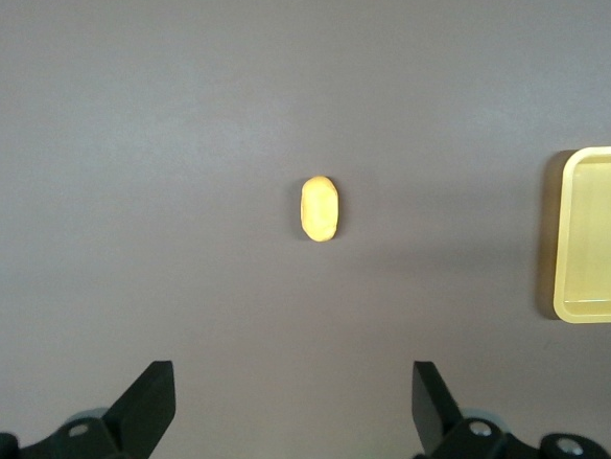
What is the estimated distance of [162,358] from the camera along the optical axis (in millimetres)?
667

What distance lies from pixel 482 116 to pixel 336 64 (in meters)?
0.222

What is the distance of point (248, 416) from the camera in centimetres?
67.2

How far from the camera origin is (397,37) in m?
0.569

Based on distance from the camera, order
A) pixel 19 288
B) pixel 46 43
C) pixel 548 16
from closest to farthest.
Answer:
pixel 548 16
pixel 46 43
pixel 19 288

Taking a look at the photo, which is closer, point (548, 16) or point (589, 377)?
point (548, 16)

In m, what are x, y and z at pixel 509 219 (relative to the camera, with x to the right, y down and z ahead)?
(0.306, -0.016, 0.596)

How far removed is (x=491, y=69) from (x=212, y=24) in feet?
1.320

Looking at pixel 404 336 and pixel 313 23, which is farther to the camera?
pixel 404 336

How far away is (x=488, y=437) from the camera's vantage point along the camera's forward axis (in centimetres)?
9.8

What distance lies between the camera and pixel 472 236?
0.603 meters

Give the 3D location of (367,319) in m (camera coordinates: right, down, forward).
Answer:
(0.097, 0.142, 0.633)

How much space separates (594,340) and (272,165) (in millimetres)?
570

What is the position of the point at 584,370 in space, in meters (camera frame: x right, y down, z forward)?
(0.443, 0.224, 0.619)

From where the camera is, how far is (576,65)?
55.6 cm

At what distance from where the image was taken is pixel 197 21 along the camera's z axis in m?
0.585

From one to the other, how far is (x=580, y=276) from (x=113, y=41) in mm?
779

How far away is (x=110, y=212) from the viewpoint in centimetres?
63.6

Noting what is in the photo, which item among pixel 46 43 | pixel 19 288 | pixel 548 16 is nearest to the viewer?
pixel 548 16

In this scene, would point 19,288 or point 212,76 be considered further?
point 19,288

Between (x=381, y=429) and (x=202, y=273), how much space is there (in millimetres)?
390

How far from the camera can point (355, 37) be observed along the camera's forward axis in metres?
0.573

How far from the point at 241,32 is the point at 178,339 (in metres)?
0.479
